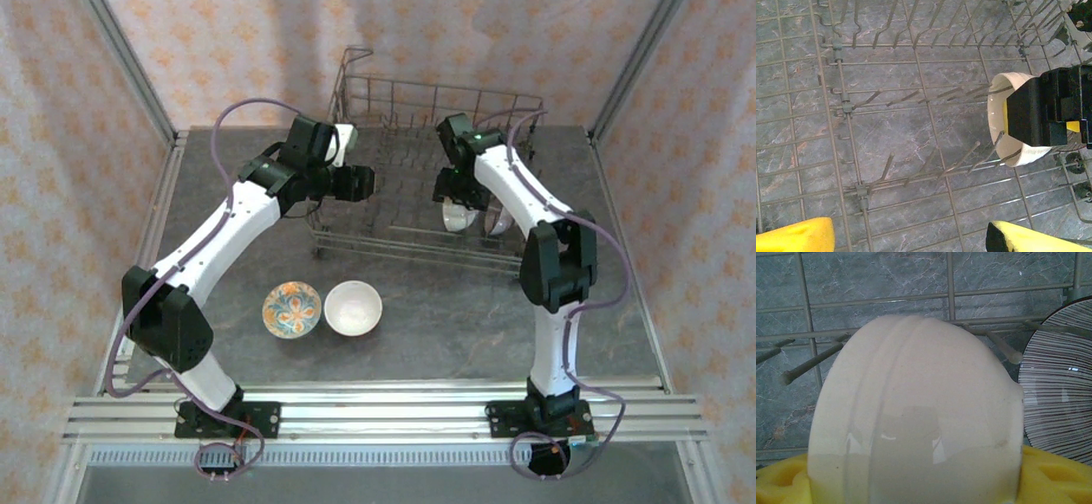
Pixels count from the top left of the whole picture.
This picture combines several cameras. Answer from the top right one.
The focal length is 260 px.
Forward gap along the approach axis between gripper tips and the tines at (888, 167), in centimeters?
21.5
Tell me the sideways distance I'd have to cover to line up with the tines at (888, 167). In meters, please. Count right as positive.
-0.030
